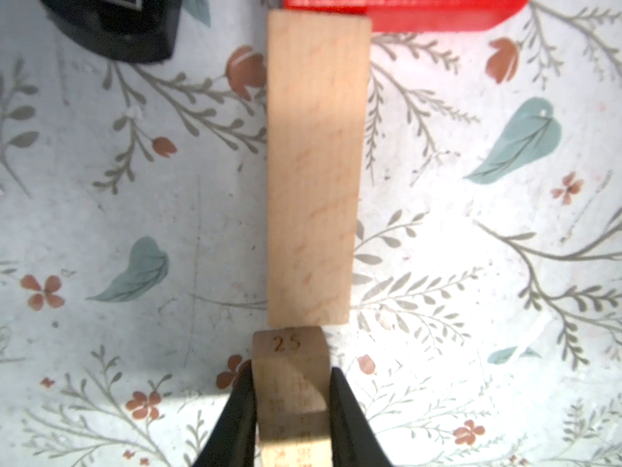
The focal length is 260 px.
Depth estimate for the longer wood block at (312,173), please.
67mm
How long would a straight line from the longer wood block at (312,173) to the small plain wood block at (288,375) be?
54mm
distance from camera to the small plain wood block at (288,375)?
76mm
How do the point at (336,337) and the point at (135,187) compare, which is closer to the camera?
the point at (135,187)
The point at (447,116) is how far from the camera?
84mm
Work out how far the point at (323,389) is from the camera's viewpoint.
79mm
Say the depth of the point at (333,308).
77mm
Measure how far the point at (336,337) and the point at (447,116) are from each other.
77mm
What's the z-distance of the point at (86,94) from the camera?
65mm
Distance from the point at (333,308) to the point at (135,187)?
66mm
